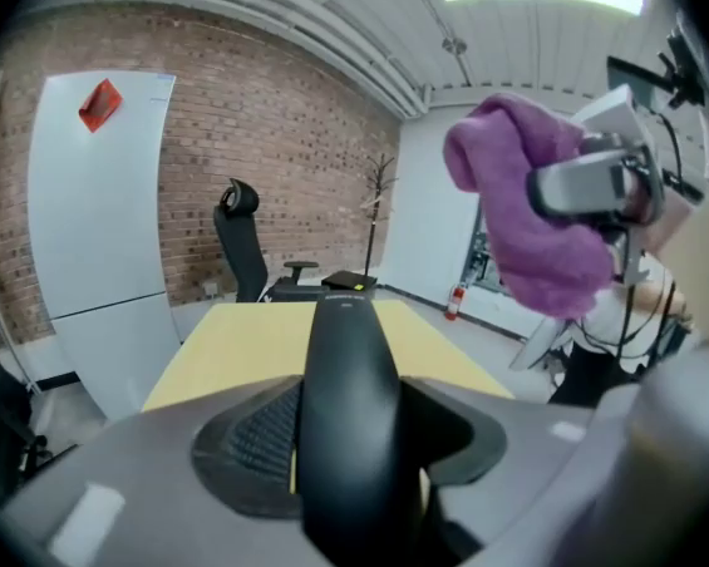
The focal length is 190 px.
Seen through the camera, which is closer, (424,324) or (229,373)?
(229,373)

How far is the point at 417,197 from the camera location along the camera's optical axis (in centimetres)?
234.7

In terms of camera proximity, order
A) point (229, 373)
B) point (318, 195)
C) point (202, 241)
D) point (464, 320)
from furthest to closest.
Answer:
point (464, 320)
point (318, 195)
point (202, 241)
point (229, 373)

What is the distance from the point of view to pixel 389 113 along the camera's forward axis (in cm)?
195.0

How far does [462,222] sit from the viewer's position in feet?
6.84

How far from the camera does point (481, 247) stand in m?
2.13

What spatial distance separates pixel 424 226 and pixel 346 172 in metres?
1.22

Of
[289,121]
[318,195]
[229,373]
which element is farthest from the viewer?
[318,195]

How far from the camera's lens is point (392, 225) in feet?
8.73

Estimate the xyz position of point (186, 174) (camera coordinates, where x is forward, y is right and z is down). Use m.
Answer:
(0.807, -0.999, -0.660)

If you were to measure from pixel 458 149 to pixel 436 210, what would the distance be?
250.3cm

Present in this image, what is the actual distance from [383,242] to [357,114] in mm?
1682

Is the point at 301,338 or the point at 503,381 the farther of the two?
the point at 503,381

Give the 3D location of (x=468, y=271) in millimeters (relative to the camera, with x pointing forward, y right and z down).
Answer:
(2268, 1491, -160)

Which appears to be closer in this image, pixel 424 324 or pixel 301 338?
pixel 301 338

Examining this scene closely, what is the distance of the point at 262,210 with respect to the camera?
4.233 ft

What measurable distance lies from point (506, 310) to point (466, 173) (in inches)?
99.99

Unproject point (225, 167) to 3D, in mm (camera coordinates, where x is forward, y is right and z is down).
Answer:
(973, -836, -766)

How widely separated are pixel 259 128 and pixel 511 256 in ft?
5.32

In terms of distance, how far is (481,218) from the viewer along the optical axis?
6.700 feet

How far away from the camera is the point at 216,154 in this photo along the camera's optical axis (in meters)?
0.90

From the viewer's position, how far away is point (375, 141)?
1.95 metres

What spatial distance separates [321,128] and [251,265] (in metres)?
1.41
